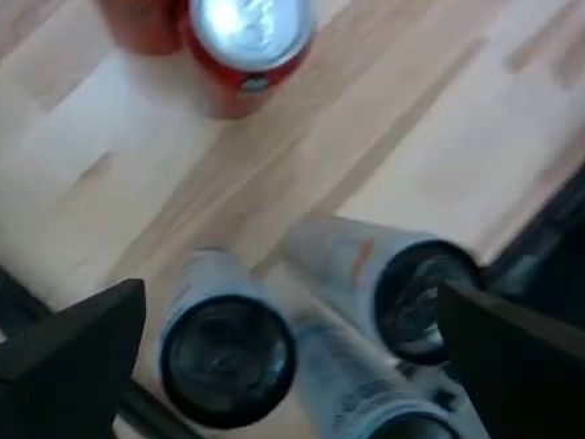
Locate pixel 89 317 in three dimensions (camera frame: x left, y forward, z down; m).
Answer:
(0.037, 0.075, 0.018)

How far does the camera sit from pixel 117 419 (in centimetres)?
30.3

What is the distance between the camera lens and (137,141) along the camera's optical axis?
11.64 inches

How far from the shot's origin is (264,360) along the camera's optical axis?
177mm

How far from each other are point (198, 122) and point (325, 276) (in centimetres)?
14.9

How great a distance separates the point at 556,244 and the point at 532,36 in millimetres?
175

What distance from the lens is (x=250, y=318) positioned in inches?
6.94

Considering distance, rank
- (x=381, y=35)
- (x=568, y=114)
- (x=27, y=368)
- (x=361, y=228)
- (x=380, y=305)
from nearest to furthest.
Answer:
(x=27, y=368) < (x=380, y=305) < (x=361, y=228) < (x=381, y=35) < (x=568, y=114)

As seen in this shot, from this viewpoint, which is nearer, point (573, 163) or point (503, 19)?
point (503, 19)

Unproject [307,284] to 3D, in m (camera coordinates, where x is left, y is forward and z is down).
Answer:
(-0.009, 0.288, 0.043)

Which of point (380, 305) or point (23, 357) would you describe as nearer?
point (23, 357)

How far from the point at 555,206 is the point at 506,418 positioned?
1.177 feet

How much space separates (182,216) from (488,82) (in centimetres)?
26.5

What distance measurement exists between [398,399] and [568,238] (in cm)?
28.8

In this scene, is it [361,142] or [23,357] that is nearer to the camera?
[23,357]

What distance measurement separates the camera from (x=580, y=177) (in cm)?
39.1

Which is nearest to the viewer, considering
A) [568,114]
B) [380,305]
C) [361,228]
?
[380,305]

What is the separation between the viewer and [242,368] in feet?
0.571

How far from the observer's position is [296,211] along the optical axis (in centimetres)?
33.1

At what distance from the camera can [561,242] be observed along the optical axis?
0.392 metres

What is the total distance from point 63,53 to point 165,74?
0.069m

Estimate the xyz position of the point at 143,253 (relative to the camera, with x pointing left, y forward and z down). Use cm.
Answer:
(10.9, 30.5, 2.5)

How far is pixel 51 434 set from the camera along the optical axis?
0.205 feet
